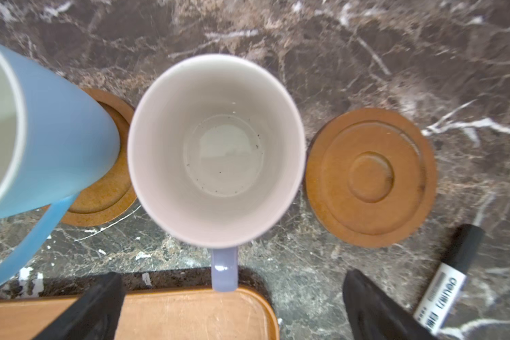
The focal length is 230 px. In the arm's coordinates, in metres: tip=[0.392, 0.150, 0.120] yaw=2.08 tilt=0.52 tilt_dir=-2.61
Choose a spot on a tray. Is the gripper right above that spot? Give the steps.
Tray: at (200, 322)
Where the gripper would land: (232, 258)
Gap right in the image ≈ -0.027 m
Gap up in the image ≈ -0.080 m
Image right, in the arm's axes = (cos(yaw), sin(yaw)) = (cos(2.08), sin(2.08)) = (-0.487, 0.873)
Image up, in the arm's axes = (-sin(yaw), cos(yaw)) = (-0.873, -0.487)
Move = gap right * image right + gap up * image up = -0.027 * (-0.487, 0.873) + (-0.080) * (-0.873, -0.487) = (0.083, 0.015) m
Target = tip + move = (0.392, 0.150) + (0.083, 0.015) = (0.475, 0.165) m
Length of the move = sqrt(0.083^2 + 0.015^2) = 0.084 m
Lined up (within 0.02 m)? 0.084 >= 0.02, so no
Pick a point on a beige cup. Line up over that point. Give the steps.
Beige cup: at (216, 147)
Where the gripper would land: (232, 258)
Gap right in the image ≈ -0.015 m
Gap up in the image ≈ 0.061 m
Image right, in the arm's axes = (cos(yaw), sin(yaw)) = (cos(2.08), sin(2.08)) = (-0.487, 0.873)
Image up, in the arm's axes = (-sin(yaw), cos(yaw)) = (-0.873, -0.487)
Move = gap right * image right + gap up * image up = -0.015 * (-0.487, 0.873) + 0.061 * (-0.873, -0.487) = (-0.046, -0.043) m
Target = tip + move = (0.392, 0.150) + (-0.046, -0.043) = (0.346, 0.107) m
Length of the move = sqrt((-0.046)^2 + (-0.043)^2) = 0.063 m
Already lined up (within 0.02 m)? 0.063 >= 0.02, so no
